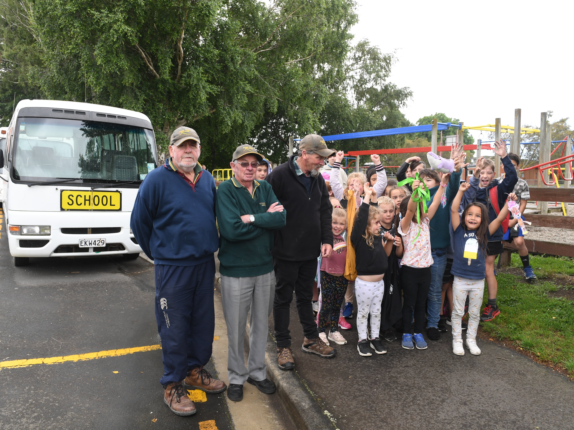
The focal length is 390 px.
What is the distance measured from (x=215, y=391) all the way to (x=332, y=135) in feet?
88.7

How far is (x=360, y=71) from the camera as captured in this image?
1342 inches

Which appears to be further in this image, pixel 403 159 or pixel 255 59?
pixel 403 159

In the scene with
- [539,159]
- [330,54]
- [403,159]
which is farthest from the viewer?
[403,159]

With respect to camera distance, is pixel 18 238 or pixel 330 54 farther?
pixel 330 54

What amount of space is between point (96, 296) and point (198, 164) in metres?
3.33

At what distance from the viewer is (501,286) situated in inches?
220

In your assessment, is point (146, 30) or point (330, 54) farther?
point (330, 54)

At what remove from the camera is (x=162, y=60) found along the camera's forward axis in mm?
13066

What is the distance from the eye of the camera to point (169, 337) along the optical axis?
299 cm

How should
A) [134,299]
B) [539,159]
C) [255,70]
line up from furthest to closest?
[255,70] > [539,159] > [134,299]

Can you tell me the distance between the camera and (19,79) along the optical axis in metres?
23.0

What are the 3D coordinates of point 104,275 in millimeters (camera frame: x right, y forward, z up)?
(-3053, 6572, -1013)

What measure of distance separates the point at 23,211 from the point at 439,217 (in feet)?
19.3

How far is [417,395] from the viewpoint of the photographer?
308cm

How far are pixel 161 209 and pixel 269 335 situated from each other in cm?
201

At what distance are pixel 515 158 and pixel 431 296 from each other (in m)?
2.50

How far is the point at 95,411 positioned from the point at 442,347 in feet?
10.4

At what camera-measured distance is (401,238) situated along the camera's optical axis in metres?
4.15

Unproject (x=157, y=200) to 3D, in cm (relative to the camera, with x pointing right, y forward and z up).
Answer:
(-98, 299, 11)

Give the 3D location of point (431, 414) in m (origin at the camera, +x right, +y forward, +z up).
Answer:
(1.04, 2.84, -1.43)

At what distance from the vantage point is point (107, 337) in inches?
166

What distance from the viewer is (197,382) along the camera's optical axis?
129 inches
